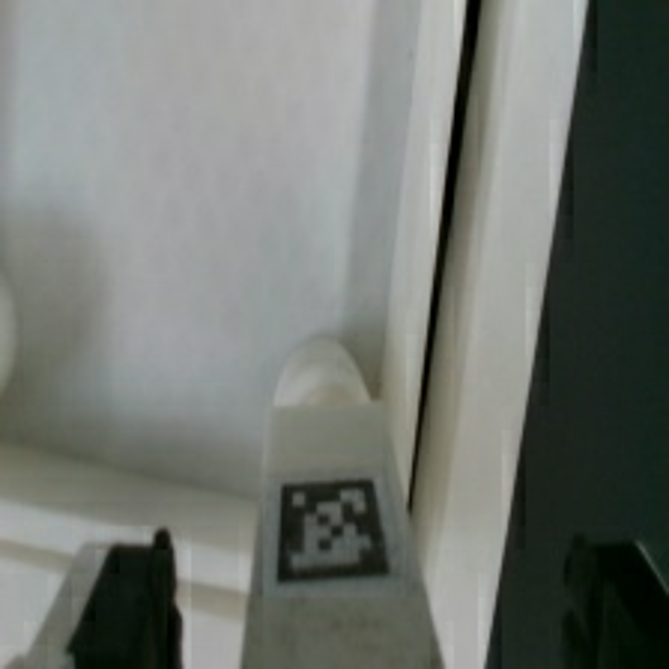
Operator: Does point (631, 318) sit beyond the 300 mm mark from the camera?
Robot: no
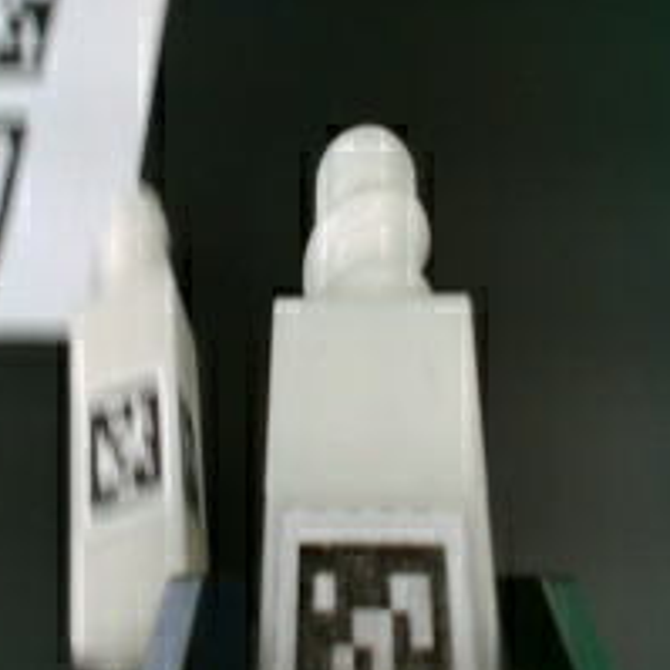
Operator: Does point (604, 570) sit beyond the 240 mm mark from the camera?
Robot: no
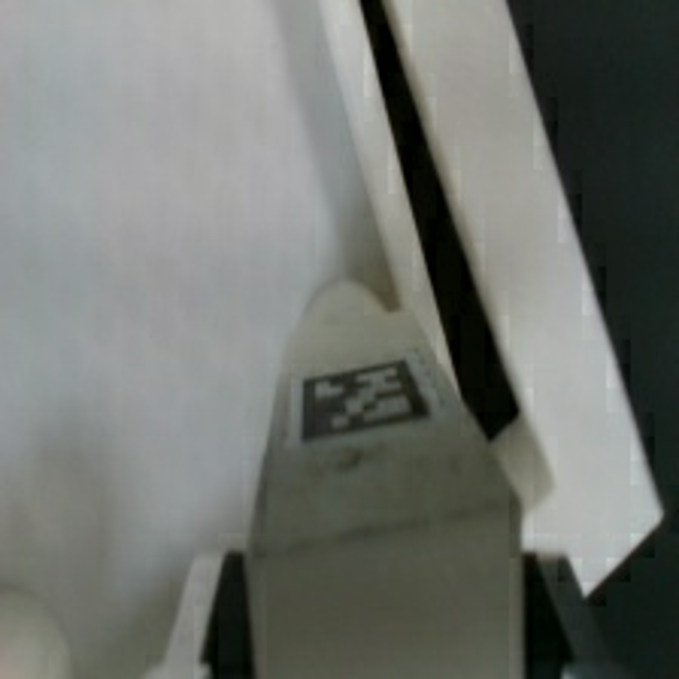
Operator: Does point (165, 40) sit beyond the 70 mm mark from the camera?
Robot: yes
